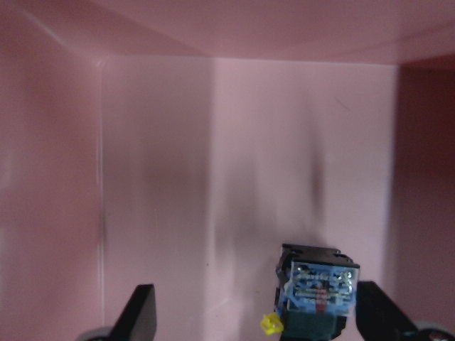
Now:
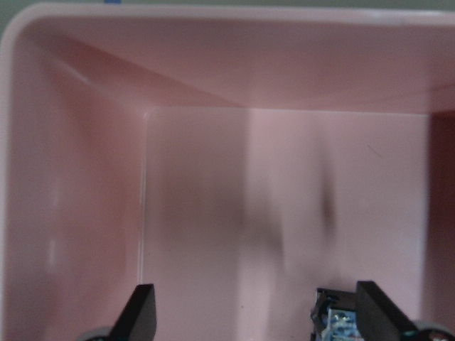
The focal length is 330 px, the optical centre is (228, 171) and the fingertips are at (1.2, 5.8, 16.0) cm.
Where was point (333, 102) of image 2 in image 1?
[301, 50]
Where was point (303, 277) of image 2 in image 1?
[269, 233]
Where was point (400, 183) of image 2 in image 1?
[367, 137]
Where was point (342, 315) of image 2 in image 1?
[304, 267]
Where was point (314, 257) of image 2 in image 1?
[280, 213]
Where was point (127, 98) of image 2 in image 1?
[80, 46]
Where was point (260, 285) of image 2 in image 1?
[225, 242]
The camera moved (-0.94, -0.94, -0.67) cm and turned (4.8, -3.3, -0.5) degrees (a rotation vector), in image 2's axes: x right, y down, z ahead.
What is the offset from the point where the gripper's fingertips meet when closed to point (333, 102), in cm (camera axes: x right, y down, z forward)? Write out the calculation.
Match in image 1: (301, 50)
Lens distortion: small
Without the rotation = (301, 50) rotated by (-4.8, 3.3, 0.5) degrees = (320, 80)
Shift in y = 80 - 102 = -22 px
Pixels from centre = 80 - 171 = -91 px
Depth = (focal length · move down - pixels from centre · move ahead) / shift = (330 · (-0.94) - (-91) · (-0.67)) / (-22) = (-310.2 - 60.97) / (-22) = -371.17 / (-22) = 16.9 cm
Right of the camera = (x - centre x) · depth / focal length = (333 - 228) · 16.9 / 330 = 5.4 cm
Down from the camera = (y - centre y) · depth / focal length = (102 - 171) · 16.9 / 330 = -3.5 cm
From the fingertips = (right, down, depth) - fingertips = (5.4, -3.5, 16.9) - (1.2, 5.8, 16.0) = (4.2, -9.3, 0.9) cm
Between the fingers? no
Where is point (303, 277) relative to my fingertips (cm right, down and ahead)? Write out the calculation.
Match in image 1: (269, 233)
Lens distortion: small
Without the rotation = (269, 233) rotated by (-4.8, 3.3, 0.5) degrees = (289, 263)
Shift in x = 289 - 303 = -14 px
Pixels from centre = 289 - 228 = 61 px
Depth = (focal length · move right - pixels from centre · move ahead) / shift = (330 · (-0.94) - 61 · (-0.67)) / (-14) = (-310.2 - (-40.87)) / (-14) = -269.33 / (-14) = 19.2 cm
Right of the camera = (x - centre x) · depth / focal length = (303 - 228) · 19.2 / 330 = 4.4 cm
Down from the camera = (y - centre y) · depth / focal length = (277 - 171) · 19.2 / 330 = 6.2 cm
From the fingertips = (right, down, depth) - fingertips = (4.4, 6.2, 19.2) - (1.2, 5.8, 16.0) = (3.2, 0.4, 3.2) cm
Between the fingers? no
